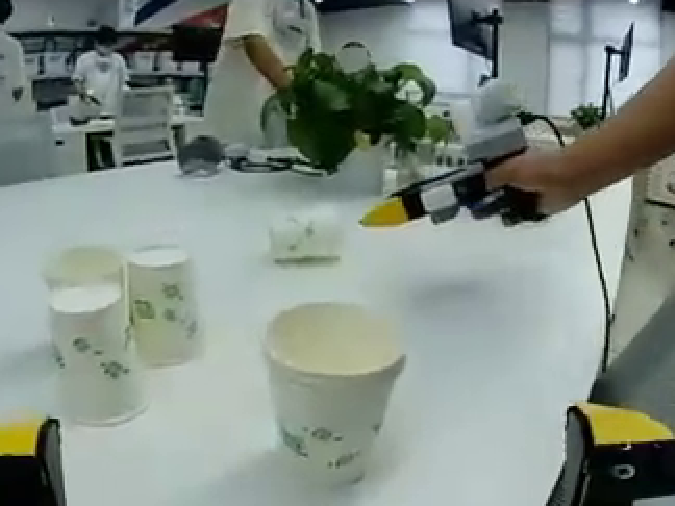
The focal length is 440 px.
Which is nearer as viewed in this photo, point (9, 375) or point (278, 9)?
point (9, 375)

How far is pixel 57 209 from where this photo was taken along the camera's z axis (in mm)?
727

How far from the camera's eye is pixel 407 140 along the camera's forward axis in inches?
34.09

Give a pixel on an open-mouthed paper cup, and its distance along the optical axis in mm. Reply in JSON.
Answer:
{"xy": [332, 386], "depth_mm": 194}

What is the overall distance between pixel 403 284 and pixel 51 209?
676 mm

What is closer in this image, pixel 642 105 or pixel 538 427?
pixel 538 427

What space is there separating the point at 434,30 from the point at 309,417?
20.885 ft

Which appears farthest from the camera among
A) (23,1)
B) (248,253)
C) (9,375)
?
(23,1)

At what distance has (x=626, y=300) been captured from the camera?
2268 mm

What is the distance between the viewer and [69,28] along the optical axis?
4.056m

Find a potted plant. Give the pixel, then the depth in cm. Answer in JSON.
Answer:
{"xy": [353, 105], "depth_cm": 81.5}

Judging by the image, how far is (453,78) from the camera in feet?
18.092

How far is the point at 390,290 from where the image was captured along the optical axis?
498mm

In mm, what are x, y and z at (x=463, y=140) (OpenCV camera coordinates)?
(129, -111, 423)

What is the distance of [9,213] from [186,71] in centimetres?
502.0

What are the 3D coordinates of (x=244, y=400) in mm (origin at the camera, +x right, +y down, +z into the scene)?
(-66, 109, 305)

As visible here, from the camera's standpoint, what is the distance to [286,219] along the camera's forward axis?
54.4 centimetres

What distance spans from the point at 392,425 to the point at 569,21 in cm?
617.4

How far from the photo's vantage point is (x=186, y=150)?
102.6 centimetres
